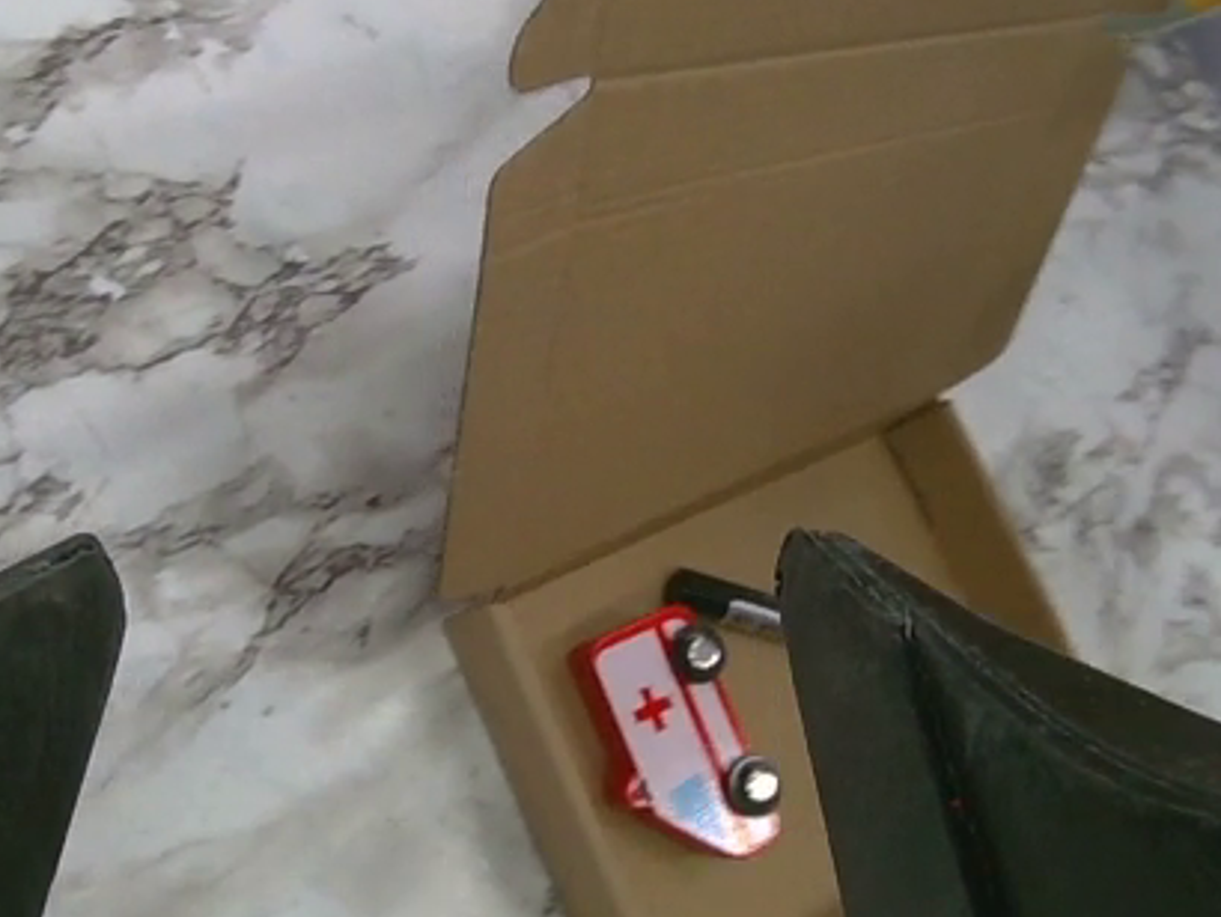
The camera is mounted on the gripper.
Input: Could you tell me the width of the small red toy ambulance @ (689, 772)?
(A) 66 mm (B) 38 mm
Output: B
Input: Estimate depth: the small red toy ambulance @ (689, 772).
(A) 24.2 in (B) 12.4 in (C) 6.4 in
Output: B
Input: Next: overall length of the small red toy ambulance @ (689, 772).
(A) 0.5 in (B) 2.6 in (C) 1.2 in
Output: B
